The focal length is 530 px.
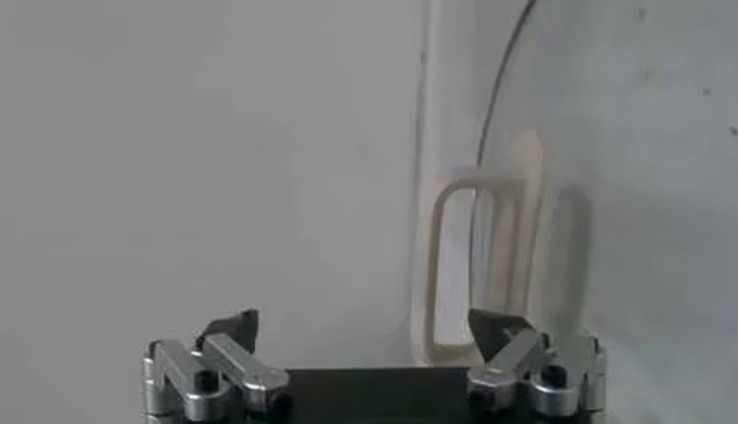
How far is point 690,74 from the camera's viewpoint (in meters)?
0.17

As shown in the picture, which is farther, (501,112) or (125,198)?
(125,198)

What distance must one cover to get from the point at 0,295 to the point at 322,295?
39.4 cm

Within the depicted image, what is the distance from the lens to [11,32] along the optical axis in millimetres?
549

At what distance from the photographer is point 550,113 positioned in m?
0.27

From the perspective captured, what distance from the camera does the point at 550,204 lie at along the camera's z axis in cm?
27.0

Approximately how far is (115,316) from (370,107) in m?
0.40

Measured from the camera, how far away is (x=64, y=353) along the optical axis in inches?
25.00

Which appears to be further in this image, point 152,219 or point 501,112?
point 152,219

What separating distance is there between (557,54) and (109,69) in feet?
1.64

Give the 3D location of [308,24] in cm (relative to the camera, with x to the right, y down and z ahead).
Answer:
(-6.9, -20.9, 57.7)

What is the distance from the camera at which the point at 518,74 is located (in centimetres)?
30.5

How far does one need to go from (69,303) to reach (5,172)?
17.3cm

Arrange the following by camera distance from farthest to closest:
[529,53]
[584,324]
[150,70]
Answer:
[150,70] > [529,53] > [584,324]

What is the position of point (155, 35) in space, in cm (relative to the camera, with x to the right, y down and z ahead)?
(-23.9, -19.7, 56.5)

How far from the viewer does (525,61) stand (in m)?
0.30

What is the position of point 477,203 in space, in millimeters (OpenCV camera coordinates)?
(77, -6, 380)

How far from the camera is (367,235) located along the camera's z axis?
0.63 metres

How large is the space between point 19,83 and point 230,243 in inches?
11.75

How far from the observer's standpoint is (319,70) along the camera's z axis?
589 mm

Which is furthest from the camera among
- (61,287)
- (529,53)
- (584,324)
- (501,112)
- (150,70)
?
(61,287)

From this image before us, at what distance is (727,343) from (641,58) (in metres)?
0.10
